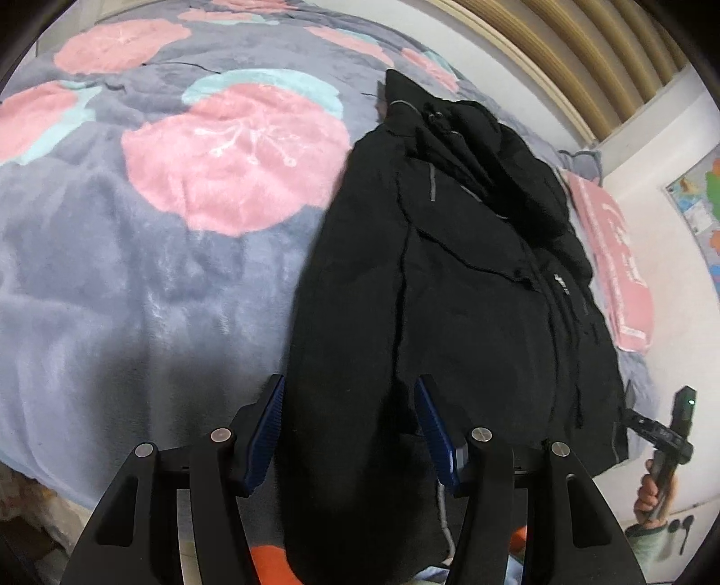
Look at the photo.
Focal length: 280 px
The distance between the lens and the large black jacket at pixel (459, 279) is 7.1 in.
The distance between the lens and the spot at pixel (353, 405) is 4.4 in.
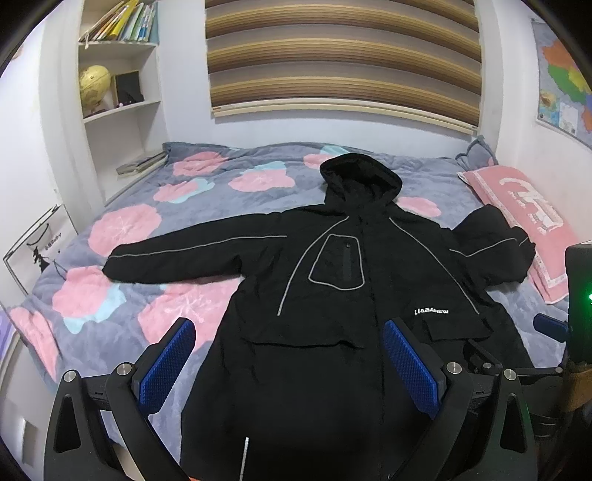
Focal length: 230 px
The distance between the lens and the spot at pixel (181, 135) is 39.4 in.
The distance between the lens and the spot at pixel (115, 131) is 30.7 in.
